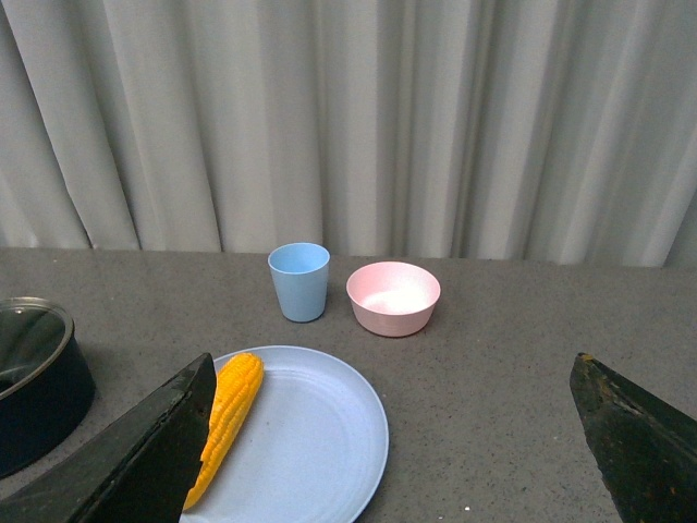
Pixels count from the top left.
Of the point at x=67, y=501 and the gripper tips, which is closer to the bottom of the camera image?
The point at x=67, y=501 is closer to the bottom edge than the gripper tips.
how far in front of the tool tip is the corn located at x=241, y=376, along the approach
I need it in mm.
239 millimeters forward.
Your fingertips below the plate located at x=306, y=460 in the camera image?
No.
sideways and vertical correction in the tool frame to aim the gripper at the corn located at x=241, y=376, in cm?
It's 11.5 centimeters left and 23.7 centimeters down in the gripper's frame.
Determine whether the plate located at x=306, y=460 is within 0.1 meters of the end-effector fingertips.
No.
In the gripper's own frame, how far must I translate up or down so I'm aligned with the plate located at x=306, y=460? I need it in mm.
The gripper should go 276 millimeters down.
